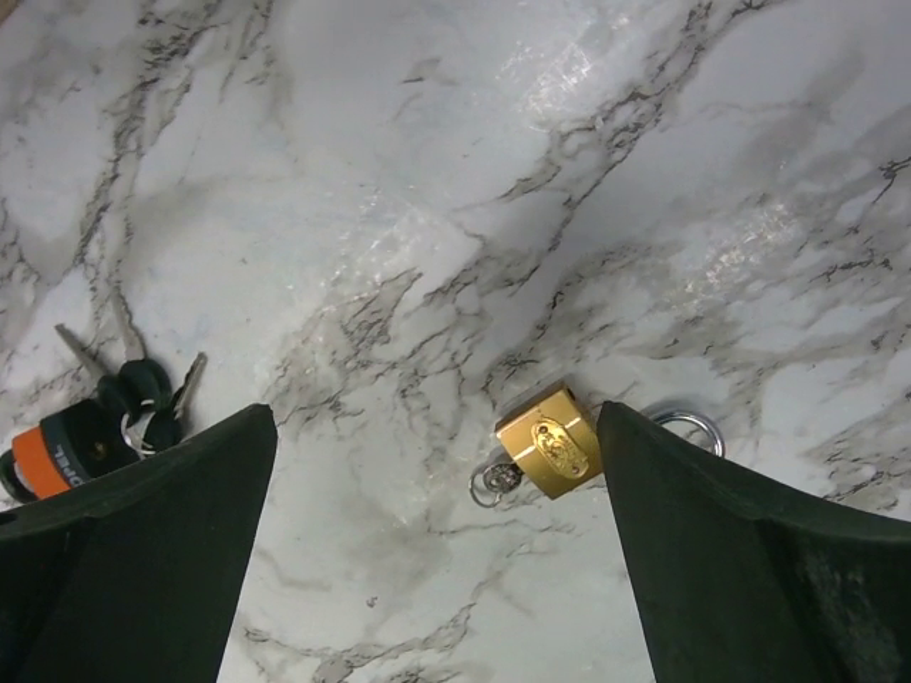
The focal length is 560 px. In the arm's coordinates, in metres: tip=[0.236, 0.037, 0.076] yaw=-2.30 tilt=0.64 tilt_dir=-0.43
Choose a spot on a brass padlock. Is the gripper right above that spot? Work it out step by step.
Brass padlock: at (548, 437)
Spot straight below the gripper: (479, 352)
Offset right in the image ≈ 0.027 m
Offset up in the image ≈ -0.027 m
Image right, in the arm's axes = (cos(yaw), sin(yaw)) = (cos(-2.30), sin(-2.30)) = (-0.666, -0.746)
Image up, in the arm's axes = (-sin(yaw), cos(yaw)) = (0.746, -0.666)
Move = offset right × image right + offset up × image up = 0.027 × (-0.666, -0.746) + (-0.027) × (0.746, -0.666) = (-0.038, -0.002) m
Target = tip + move = (0.236, 0.037) + (-0.038, -0.002) = (0.198, 0.035) m
Distance to move = √((-0.038)² + (-0.002)²) = 0.038 m
Lined up (within 0.02 m)? 0.038 ≥ 0.02, so no
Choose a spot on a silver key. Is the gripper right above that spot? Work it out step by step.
Silver key: at (90, 363)
Spot straight below the gripper: (479, 352)
Offset right in the image ≈ -0.174 m
Offset up in the image ≈ -0.013 m
Image right, in the arm's axes = (cos(yaw), sin(yaw)) = (cos(-2.30), sin(-2.30)) = (-0.666, -0.746)
Image up, in the arm's axes = (-sin(yaw), cos(yaw)) = (0.746, -0.666)
Move = offset right × image right + offset up × image up = -0.174 × (-0.666, -0.746) + (-0.013) × (0.746, -0.666) = (0.106, 0.138) m
Target = tip + move = (0.236, 0.037) + (0.106, 0.138) = (0.342, 0.175) m
Distance to move = √(0.106² + 0.138²) = 0.174 m
Lined up (within 0.02 m)? 0.174 ≥ 0.02, so no
